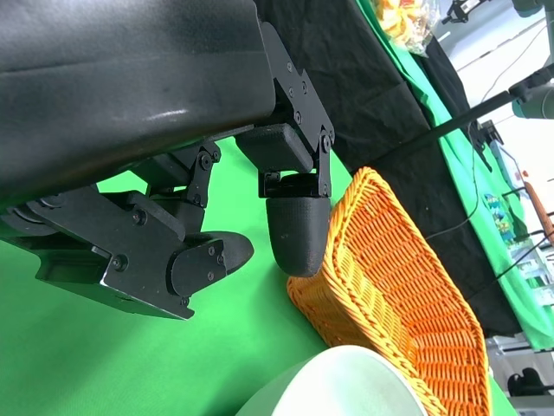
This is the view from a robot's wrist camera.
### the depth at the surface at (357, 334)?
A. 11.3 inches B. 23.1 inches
A.

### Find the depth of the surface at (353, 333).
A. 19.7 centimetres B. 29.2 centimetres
B.

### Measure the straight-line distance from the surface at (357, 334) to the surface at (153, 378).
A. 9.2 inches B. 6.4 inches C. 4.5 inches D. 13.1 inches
B.

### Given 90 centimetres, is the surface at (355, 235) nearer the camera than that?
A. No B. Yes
B.

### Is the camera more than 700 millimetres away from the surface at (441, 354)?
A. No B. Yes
A.

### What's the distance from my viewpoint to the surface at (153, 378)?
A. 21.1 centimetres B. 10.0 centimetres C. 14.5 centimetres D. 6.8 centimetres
A.

